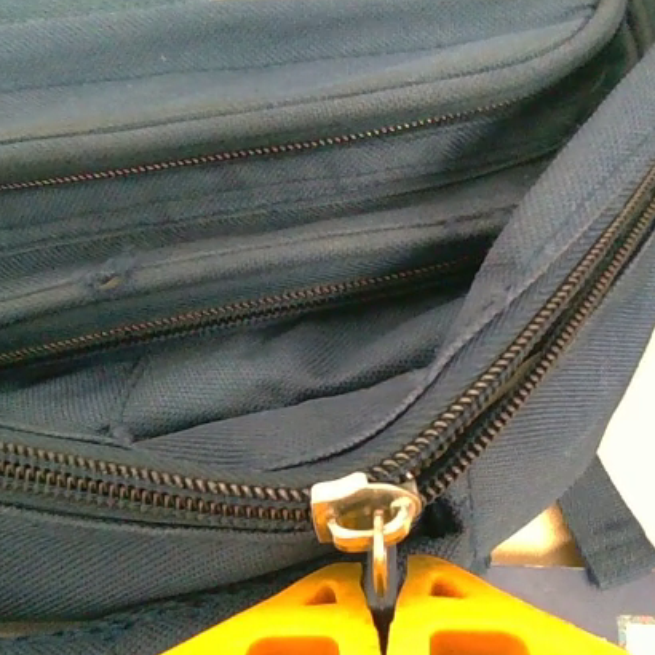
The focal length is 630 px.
How far is the main zipper at column 564, row 291 from where the fingertips are? -> 5.6cm
